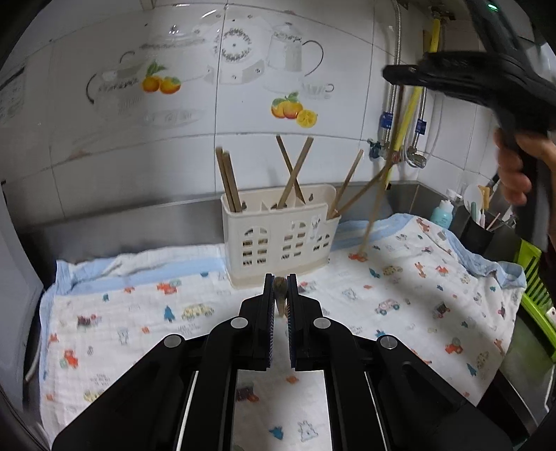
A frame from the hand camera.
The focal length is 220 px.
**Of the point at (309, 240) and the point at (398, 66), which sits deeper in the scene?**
the point at (309, 240)

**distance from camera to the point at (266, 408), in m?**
0.181 m

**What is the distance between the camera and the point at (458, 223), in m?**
0.495 m

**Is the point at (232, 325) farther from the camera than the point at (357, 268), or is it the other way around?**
the point at (357, 268)

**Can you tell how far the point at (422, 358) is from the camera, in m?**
0.228 m

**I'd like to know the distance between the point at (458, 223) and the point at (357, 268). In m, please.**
0.414 m

